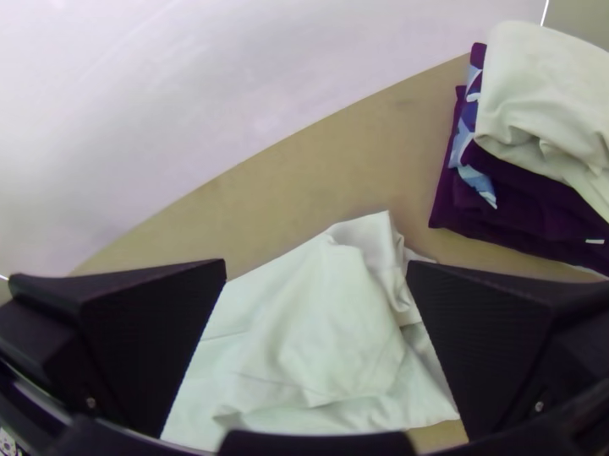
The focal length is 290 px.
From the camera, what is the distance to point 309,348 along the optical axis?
0.904 feet

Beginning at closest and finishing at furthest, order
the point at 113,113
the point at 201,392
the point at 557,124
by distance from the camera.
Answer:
the point at 557,124 < the point at 201,392 < the point at 113,113

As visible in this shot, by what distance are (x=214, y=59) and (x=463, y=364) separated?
45.1 centimetres

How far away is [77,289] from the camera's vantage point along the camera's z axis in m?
0.05

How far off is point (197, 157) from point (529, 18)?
34.51 inches

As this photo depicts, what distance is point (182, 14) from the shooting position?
0.921 ft

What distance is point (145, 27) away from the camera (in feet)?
0.90

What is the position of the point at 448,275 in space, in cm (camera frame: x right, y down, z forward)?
(4.2, 1.5, 7.7)

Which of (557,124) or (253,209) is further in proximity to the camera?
(253,209)

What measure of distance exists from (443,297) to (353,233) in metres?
0.22

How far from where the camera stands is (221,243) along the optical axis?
0.38 m

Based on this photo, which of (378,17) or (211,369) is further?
(378,17)

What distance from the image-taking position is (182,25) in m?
0.30

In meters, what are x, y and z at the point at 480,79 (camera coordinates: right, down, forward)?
(0.170, -0.140, 0.216)

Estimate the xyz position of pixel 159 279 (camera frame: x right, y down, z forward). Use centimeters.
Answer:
(-3.7, 1.4, 6.8)

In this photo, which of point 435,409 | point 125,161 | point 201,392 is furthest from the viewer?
point 125,161

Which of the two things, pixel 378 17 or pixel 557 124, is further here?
pixel 378 17

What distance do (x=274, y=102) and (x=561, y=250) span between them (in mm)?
487

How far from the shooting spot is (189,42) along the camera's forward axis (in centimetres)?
32.3

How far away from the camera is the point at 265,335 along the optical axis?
0.29 metres

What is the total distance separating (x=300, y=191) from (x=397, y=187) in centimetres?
12.1

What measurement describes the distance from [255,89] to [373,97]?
0.647 feet

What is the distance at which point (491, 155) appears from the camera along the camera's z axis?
19.8 cm
